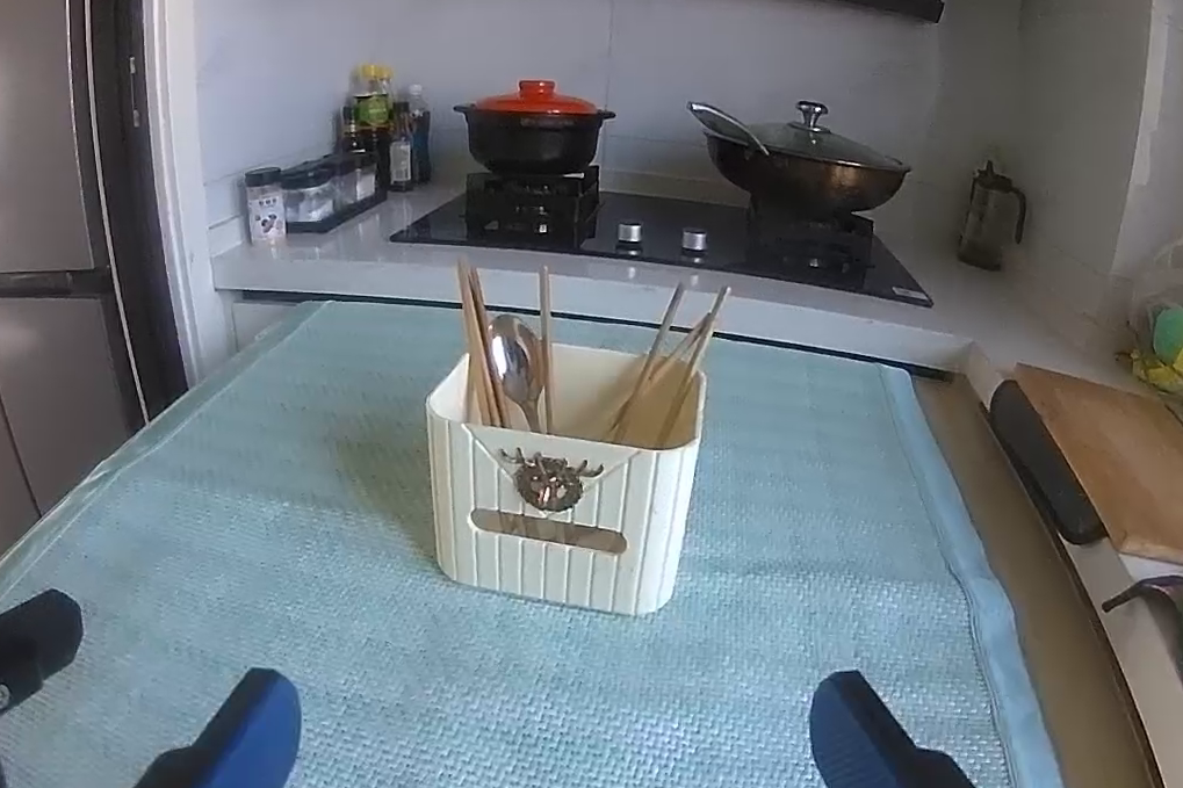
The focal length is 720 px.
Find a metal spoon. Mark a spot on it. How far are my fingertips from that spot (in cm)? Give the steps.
Where the fingertips would meet: at (557, 671), depth ≈ 12.9 cm
Metal spoon: at (514, 354), depth ≈ 49.7 cm
Forward = object depth - fingertip depth = 49.7 - 12.9 = 36.8 cm
Right of the fingertips ≈ -2.7 cm
Down from the fingertips ≈ -12.1 cm
Distance = √(forward² + right² + down²) = √(36.8² + (-2.7)² + (-12.1)²) = 38.8 cm
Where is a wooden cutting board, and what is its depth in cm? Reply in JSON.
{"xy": [1153, 484], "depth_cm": 45.6}
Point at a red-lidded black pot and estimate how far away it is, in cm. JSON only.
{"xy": [527, 134], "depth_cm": 98.1}
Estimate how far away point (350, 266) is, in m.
0.89
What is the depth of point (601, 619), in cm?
45.8
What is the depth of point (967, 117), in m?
1.07
